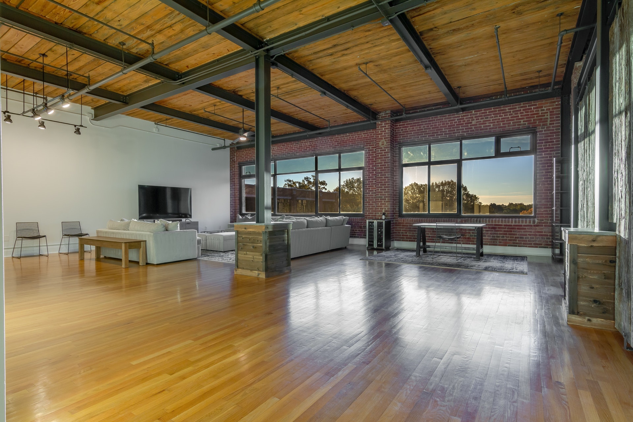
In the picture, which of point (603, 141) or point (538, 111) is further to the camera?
point (538, 111)

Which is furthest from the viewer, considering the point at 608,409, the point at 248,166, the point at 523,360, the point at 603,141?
the point at 248,166

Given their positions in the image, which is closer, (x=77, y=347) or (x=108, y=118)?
(x=77, y=347)

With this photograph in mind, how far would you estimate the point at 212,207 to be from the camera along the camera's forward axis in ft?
40.2

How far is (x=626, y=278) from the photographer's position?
2715 mm

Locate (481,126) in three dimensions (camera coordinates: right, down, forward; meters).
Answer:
(4.05, -2.08, 8.04)

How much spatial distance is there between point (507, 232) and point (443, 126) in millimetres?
3064

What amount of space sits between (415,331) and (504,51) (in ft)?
17.3

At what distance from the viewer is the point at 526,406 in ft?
6.04

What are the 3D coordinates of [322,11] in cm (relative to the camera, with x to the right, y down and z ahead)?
(9, -278, 457)

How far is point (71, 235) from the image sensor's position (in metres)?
7.98

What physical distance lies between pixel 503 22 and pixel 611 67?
201 centimetres

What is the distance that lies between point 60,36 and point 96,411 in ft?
18.3

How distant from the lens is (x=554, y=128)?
7.26 m

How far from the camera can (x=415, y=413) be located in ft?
5.86

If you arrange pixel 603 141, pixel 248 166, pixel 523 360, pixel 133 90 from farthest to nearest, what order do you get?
pixel 248 166 > pixel 133 90 > pixel 603 141 > pixel 523 360

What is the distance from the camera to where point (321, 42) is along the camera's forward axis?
5.36 metres

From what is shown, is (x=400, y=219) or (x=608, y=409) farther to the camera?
(x=400, y=219)

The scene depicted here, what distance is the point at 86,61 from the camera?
19.8 feet

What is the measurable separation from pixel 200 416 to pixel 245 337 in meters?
1.06

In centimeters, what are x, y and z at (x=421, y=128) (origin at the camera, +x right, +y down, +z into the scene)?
(286, -224, 890)

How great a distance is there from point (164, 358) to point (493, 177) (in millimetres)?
8028

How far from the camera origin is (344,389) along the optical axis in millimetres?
2014
